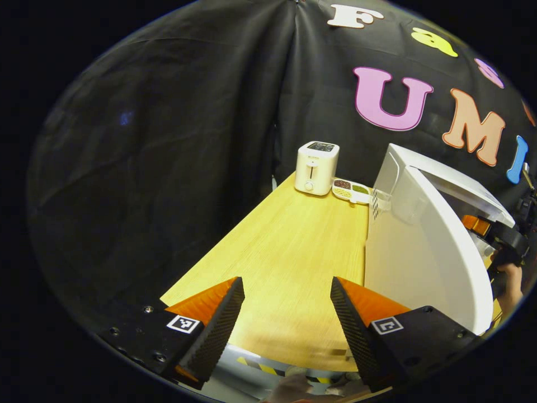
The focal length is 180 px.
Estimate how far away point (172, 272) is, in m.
0.43
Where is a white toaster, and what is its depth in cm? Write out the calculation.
Pixel: (316, 164)
Edge pixels: (296, 164), (335, 171)
Size in the image = sqrt((335 - 296)**2 + (171 - 164)**2) = 40 px
Real size ~ 12.9 cm
Distance from the camera = focal length * real size / size in the image = 180 * 12.9 / 40 = 58.0 cm
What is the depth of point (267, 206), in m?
0.51
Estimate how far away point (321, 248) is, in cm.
39.2
